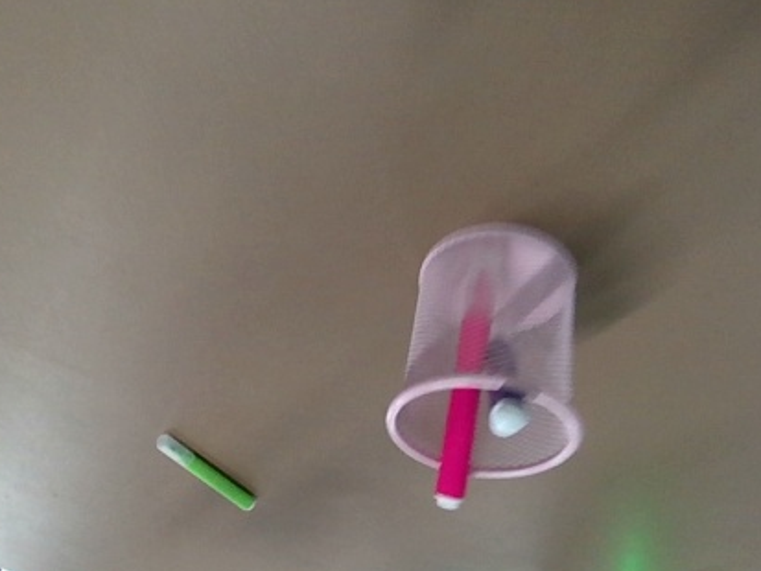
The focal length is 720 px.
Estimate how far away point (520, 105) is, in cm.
29.0
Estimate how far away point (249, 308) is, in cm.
43.9
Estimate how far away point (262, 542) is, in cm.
78.6
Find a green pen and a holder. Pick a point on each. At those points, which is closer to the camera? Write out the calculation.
Green pen: at (205, 472), depth ~ 63.2 cm
Holder: at (516, 308), depth ~ 32.2 cm
Compare the depths: 32.2 < 63.2
Answer: holder
